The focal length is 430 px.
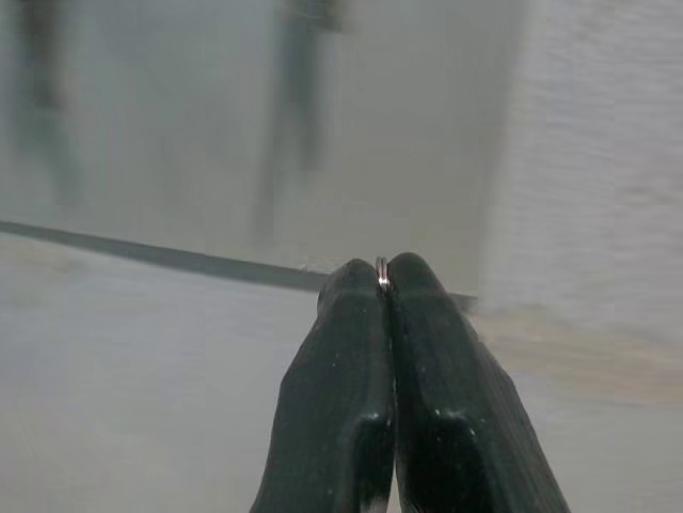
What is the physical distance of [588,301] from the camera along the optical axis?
6.95 inches

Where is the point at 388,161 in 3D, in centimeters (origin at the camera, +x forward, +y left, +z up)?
(18.1, -1.9, 3.7)

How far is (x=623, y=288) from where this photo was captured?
0.562 feet

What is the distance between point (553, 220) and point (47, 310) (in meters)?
0.299

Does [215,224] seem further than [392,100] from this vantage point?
Yes

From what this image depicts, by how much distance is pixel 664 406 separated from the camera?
0.182 metres

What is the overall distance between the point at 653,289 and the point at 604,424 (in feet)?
0.221

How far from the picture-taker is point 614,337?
179 mm

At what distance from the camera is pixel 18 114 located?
0.230 meters

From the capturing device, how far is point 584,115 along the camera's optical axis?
0.515ft

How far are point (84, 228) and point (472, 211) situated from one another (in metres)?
0.212

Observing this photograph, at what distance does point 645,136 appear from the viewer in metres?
0.154

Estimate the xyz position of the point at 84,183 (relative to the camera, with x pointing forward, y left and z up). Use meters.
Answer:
(0.233, 0.142, 0.037)

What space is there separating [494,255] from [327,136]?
88mm

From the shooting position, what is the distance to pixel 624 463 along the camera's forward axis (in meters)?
0.194

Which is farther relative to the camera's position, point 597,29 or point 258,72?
point 258,72

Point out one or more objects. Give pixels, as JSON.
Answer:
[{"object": "thin metal key ring", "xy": [380, 275]}]

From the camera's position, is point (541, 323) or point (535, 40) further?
point (541, 323)
